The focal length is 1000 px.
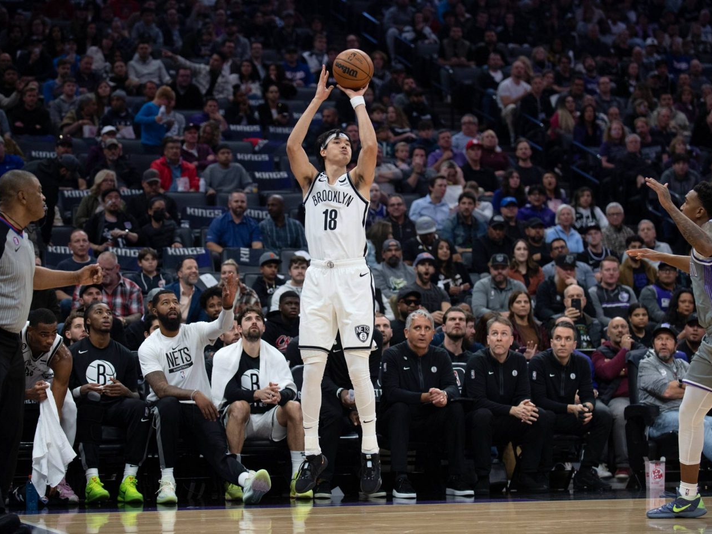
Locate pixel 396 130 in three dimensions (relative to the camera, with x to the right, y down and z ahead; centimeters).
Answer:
(64, -211, 1550)

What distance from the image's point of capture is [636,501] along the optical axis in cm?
737

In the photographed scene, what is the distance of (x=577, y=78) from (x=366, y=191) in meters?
11.1

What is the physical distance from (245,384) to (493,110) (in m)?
10.2

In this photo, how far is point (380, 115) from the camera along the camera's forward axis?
15383mm

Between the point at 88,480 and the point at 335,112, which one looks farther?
the point at 335,112

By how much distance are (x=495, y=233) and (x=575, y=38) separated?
875cm

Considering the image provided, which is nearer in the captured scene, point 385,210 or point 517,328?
point 517,328

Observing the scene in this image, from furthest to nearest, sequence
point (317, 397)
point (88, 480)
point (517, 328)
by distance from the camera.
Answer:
1. point (517, 328)
2. point (88, 480)
3. point (317, 397)

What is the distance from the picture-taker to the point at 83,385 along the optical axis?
8.23 m

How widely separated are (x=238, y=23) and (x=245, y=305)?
30.3 ft

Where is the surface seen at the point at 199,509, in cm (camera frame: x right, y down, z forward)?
(-109, 170, 698)

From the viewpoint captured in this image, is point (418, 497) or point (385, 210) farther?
point (385, 210)

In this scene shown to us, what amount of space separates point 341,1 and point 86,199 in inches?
383

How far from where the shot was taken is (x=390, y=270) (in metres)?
11.5

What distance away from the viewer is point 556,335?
30.3ft

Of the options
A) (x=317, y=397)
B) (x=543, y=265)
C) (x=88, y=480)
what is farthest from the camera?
(x=543, y=265)

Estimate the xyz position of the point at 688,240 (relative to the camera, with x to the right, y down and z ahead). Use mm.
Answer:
(2116, -166, 6353)

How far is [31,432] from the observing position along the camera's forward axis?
8.11m

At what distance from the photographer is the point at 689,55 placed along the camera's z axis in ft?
65.1

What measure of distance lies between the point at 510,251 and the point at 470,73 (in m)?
6.52

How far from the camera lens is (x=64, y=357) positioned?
25.0ft

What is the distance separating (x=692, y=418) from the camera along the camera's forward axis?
639 centimetres
